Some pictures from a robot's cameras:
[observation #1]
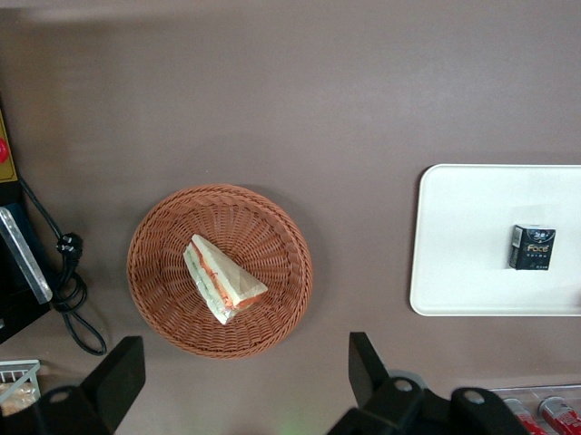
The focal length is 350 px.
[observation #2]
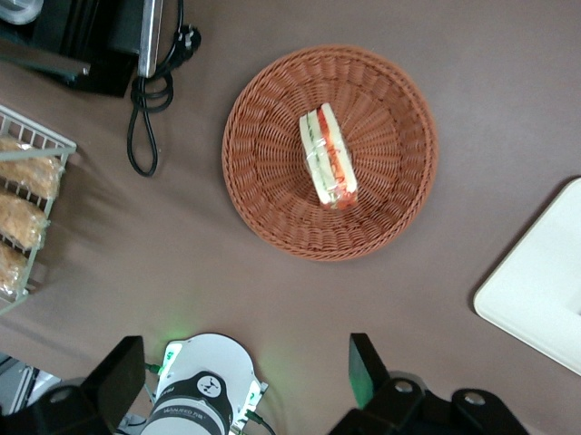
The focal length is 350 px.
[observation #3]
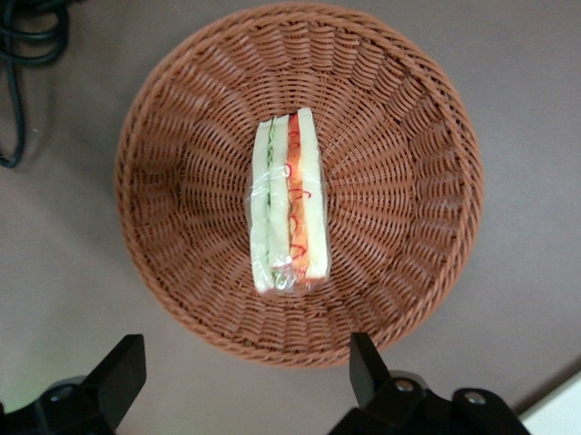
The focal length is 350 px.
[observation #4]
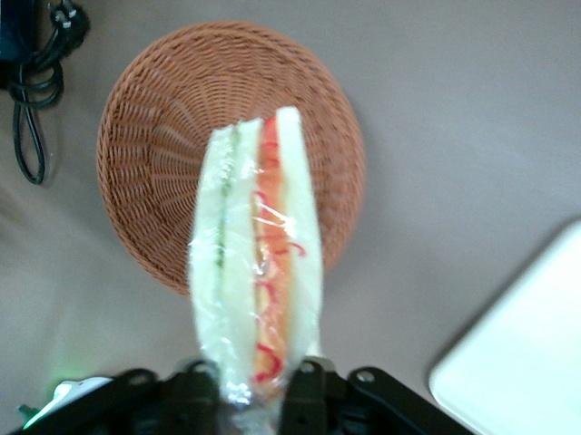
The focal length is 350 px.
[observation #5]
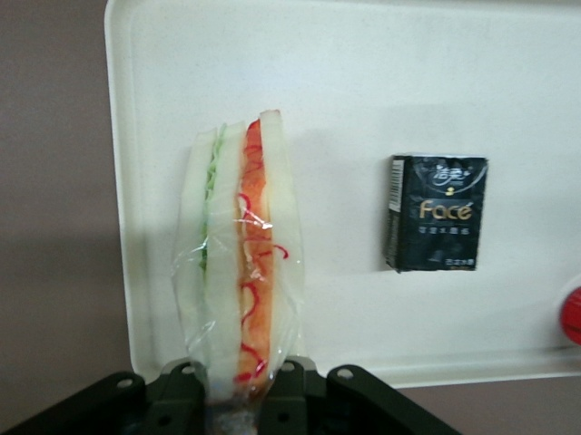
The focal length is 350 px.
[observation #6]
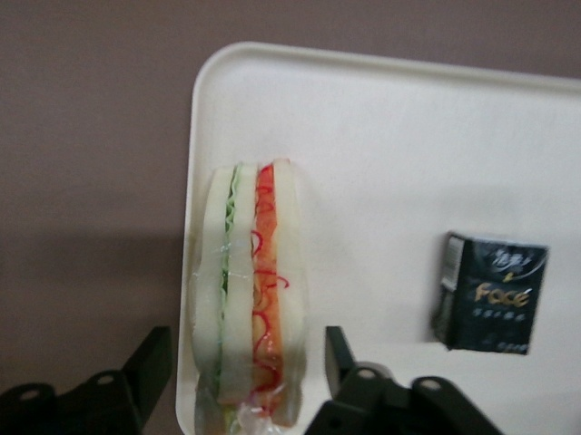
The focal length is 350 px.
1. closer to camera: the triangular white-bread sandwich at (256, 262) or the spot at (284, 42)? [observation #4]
The triangular white-bread sandwich at (256, 262).
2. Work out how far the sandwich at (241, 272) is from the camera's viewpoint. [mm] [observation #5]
121 mm.
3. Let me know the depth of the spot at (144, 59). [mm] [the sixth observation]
214 mm.
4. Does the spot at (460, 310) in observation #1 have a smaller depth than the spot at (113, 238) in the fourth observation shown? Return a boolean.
False
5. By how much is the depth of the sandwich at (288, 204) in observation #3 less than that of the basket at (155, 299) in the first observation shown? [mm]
344 mm.
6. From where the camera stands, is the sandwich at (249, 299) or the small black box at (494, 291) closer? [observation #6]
The sandwich.
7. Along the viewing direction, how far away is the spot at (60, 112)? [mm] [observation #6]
215 mm.
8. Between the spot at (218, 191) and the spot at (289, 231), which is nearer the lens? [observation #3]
The spot at (289, 231).
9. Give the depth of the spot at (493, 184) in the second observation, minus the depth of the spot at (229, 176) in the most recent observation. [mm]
310 mm.
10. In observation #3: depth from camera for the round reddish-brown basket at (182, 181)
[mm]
325 mm.
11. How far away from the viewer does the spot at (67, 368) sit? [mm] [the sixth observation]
236 mm.
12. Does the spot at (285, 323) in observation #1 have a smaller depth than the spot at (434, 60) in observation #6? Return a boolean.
False
